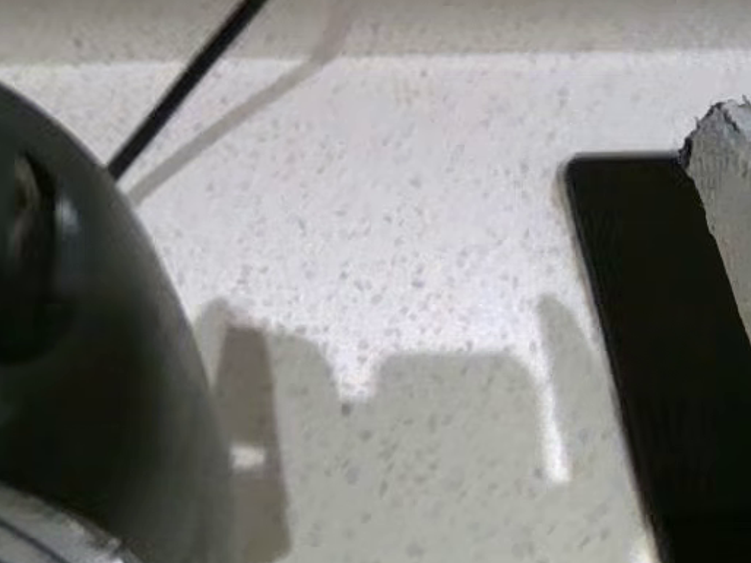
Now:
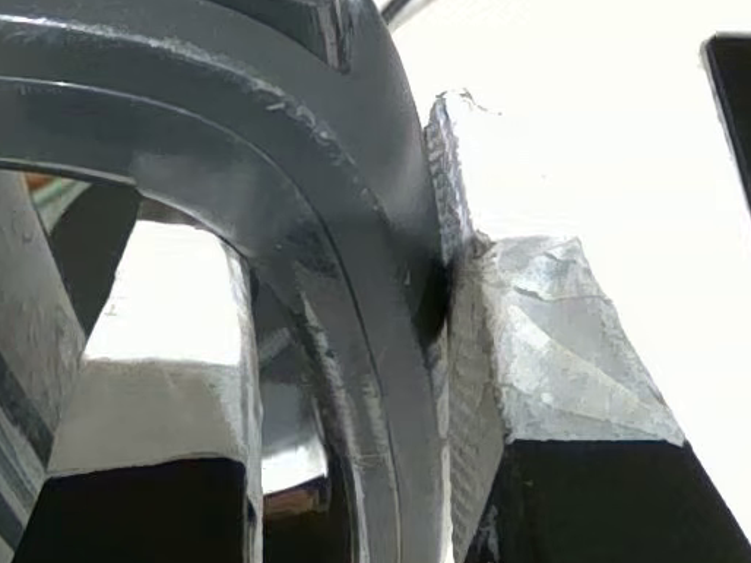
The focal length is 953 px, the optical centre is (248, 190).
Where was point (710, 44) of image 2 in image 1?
[568, 171]
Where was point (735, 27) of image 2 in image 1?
[606, 144]
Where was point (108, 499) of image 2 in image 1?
on the gripper
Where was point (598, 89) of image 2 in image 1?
[415, 245]
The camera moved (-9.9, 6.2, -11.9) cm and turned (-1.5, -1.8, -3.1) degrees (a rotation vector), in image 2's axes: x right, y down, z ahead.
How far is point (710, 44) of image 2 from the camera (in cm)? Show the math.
In image 1: (568, 171)
Lens distortion: small
Without the rotation = (568, 171) rotated by (1.5, 1.8, 3.1) degrees = (603, 164)
Parallax in y = 164 − 44 = 120 px
Pixels from centre = 164 − 190 = -26 px
Depth = (focal length × move down − pixels from centre × move ahead) / parallax = (953 × 6.2 − (-26) × (-11.9)) / 120 = (5908.6 − 309.4) / 120 = 5599.2 / 120 = 46.7 cm
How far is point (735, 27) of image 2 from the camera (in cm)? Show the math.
In image 1: (606, 144)
Lens distortion: small
Without the rotation = (606, 144) rotated by (1.5, 1.8, 3.1) degrees = (644, 139)
Parallax in y = 139 − 27 = 112 px
Pixels from centre = 139 − 190 = -51 px
Depth = (focal length × move down − pixels from centre × move ahead) / parallax = (953 × 6.2 − (-51) × (-11.9)) / 112 = (5908.6 − 606.9) / 112 = 5301.7 / 112 = 47.3 cm
